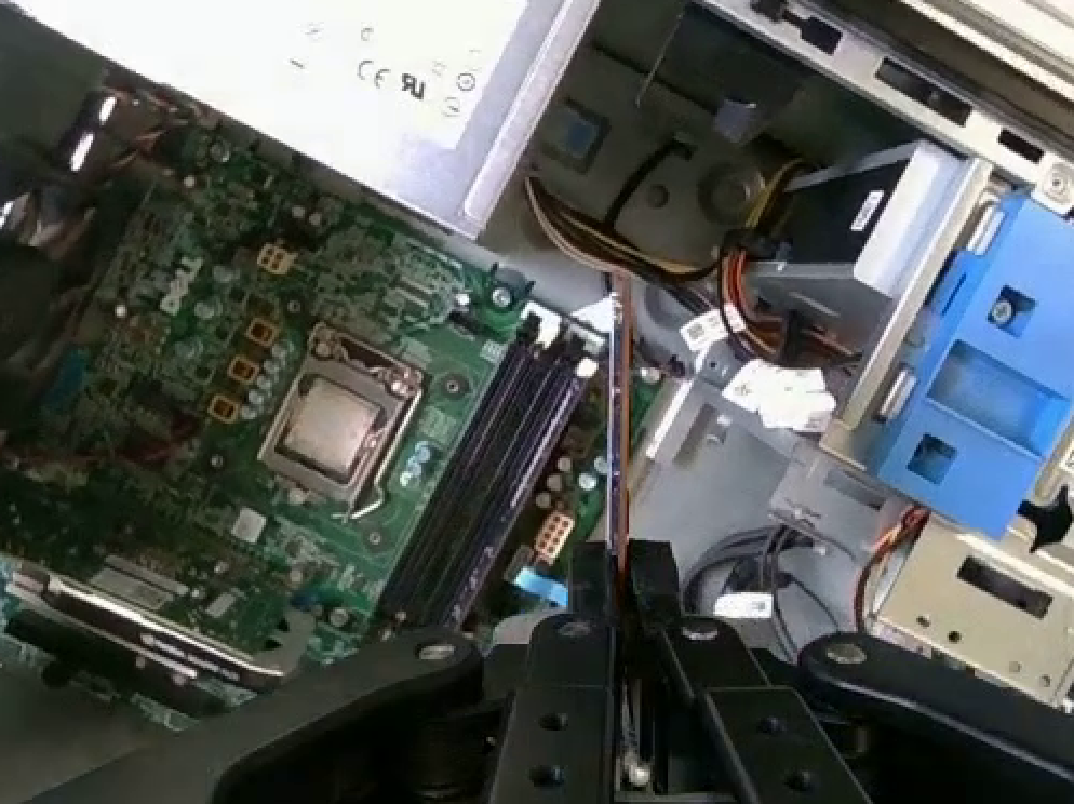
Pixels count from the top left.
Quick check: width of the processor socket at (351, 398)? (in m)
0.049 m

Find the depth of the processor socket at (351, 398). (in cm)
36.2 cm

